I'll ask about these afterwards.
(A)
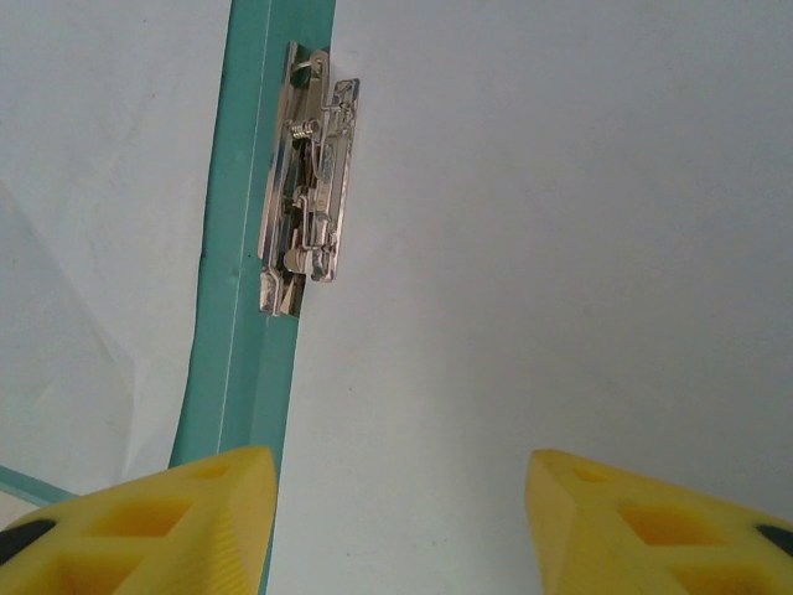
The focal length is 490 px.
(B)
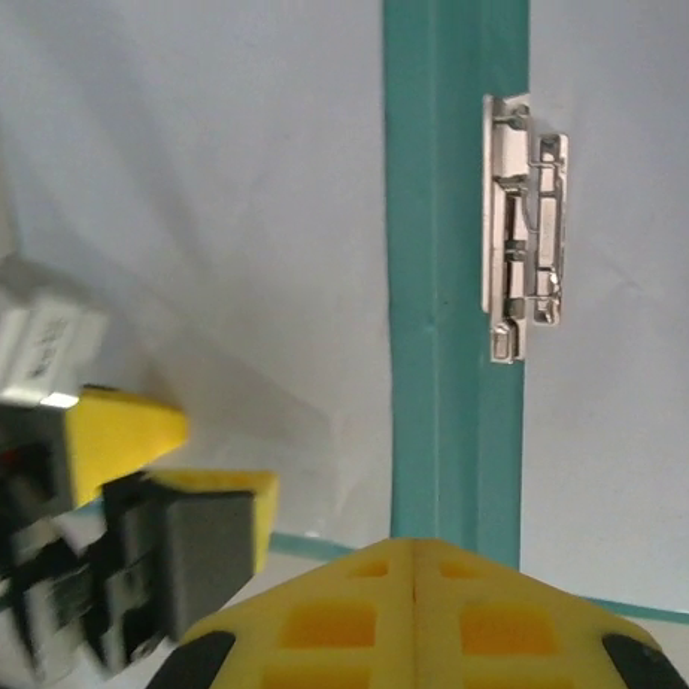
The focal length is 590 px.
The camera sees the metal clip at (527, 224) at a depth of 22.6 centimetres.
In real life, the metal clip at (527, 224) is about 10.1 centimetres long.
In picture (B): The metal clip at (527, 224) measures 3.0 centimetres across.
